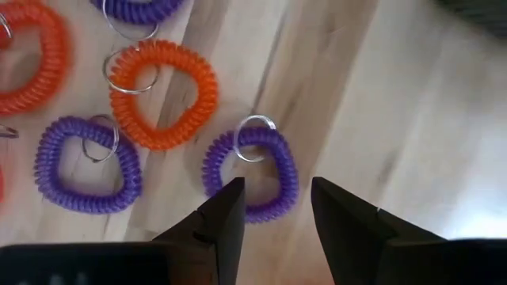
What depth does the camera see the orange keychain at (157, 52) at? 120 mm or so.
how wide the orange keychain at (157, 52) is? It measures about 50 mm.
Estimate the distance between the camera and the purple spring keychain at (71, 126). The depth is 122 mm.
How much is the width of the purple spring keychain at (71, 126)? Around 50 mm, I'd say.
